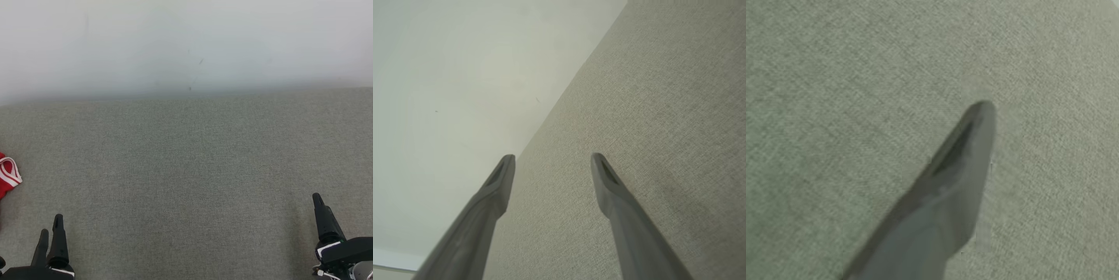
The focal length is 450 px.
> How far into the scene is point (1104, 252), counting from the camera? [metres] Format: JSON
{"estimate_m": 0.221}
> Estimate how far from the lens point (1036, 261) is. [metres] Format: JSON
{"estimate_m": 0.198}
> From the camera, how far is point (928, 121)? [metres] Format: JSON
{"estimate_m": 0.200}
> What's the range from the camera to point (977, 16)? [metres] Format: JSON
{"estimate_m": 0.245}
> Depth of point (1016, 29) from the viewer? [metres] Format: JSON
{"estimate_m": 0.261}
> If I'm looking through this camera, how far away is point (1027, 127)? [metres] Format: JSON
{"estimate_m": 0.229}
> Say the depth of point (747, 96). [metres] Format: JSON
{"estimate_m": 0.170}
